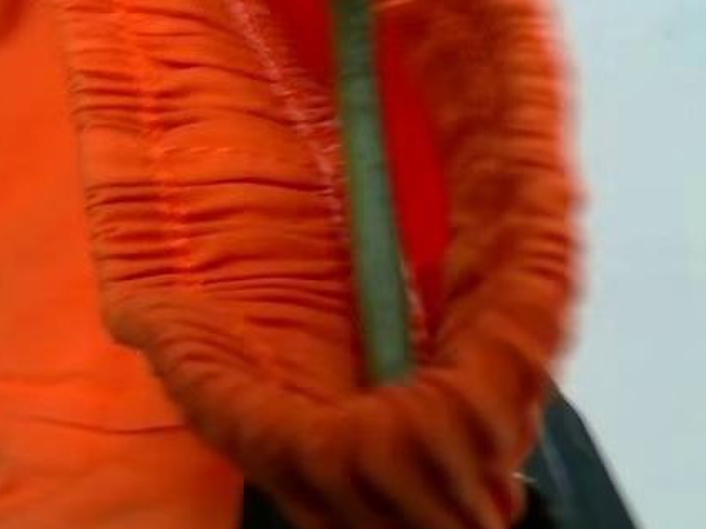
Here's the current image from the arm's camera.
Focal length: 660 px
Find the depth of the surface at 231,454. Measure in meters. 0.086 m
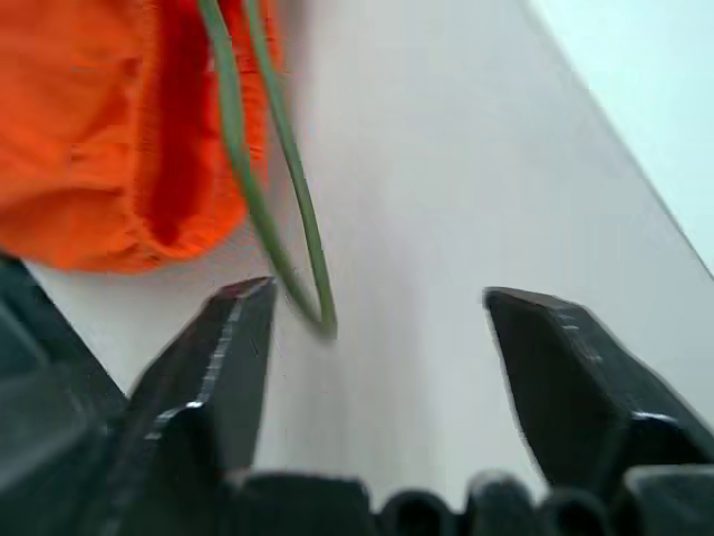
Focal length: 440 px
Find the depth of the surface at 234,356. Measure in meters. 0.069 m
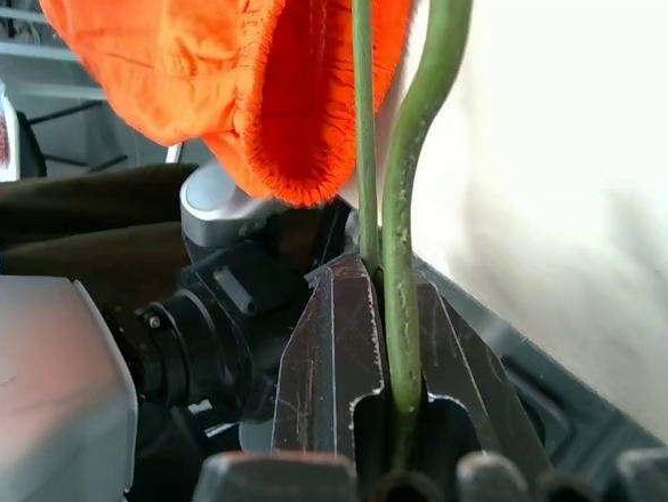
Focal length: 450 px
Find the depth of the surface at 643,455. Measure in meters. 0.052 m
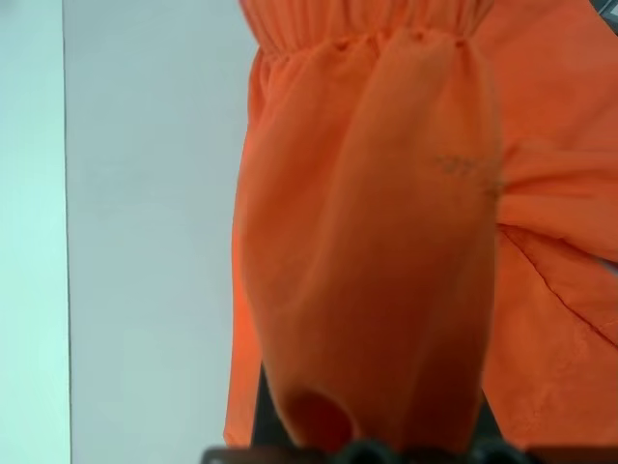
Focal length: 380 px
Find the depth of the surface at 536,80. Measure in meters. 0.161 m
